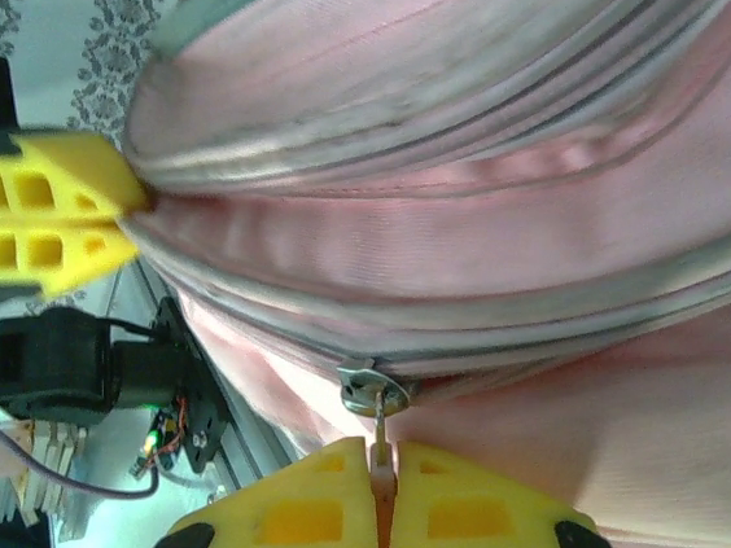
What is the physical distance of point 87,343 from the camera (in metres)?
0.415

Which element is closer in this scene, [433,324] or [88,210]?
[433,324]

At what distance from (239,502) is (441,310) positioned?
0.129ft

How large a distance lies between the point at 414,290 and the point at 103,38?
26.54 inches

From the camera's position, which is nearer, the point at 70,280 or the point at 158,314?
the point at 70,280

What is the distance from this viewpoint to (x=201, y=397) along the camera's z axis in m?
0.451

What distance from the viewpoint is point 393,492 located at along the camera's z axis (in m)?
0.072

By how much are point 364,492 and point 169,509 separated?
499 millimetres

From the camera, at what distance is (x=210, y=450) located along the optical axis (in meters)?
0.427

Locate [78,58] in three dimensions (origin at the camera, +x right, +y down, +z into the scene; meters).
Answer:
(-0.338, -0.253, 0.601)

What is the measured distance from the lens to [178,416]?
0.474 metres

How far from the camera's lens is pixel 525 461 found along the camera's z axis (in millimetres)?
81

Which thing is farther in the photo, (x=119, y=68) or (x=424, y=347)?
(x=119, y=68)

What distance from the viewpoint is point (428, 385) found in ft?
0.271

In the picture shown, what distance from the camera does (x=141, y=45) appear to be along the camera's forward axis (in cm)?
62.8

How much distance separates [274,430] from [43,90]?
506 millimetres

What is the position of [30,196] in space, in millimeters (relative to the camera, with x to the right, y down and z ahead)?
(-102, -24, 156)

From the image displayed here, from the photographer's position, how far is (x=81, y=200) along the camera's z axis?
0.512 ft

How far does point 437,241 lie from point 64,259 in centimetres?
13.5

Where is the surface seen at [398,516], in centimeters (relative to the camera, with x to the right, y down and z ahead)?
(0.4, 3.1, 6.5)

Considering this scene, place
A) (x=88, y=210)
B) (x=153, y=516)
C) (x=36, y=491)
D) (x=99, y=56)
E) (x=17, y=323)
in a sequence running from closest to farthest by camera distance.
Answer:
(x=88, y=210) → (x=17, y=323) → (x=153, y=516) → (x=99, y=56) → (x=36, y=491)

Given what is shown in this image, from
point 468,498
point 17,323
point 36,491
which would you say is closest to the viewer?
point 468,498
